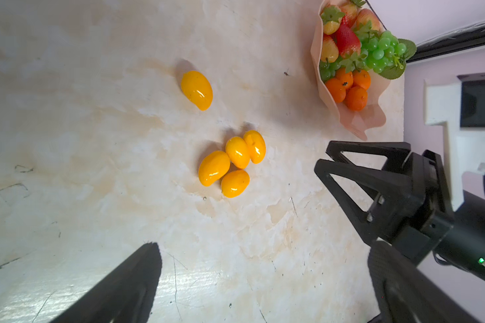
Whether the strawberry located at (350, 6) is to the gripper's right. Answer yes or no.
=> Yes
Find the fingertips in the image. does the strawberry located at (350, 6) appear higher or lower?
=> The strawberry located at (350, 6) is higher in the image.
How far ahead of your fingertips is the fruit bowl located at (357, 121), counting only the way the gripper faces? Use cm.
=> Around 31.3 cm to go.
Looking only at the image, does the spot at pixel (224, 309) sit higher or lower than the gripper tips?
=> The spot at pixel (224, 309) is lower in the image.
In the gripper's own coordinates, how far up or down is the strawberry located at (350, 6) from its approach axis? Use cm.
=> Move the gripper 9.6 cm up.
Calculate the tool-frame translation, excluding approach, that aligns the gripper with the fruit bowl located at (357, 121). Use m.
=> You'd move 0.179 m right and 0.083 m down.
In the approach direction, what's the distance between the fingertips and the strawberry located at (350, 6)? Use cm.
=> About 36.1 cm.
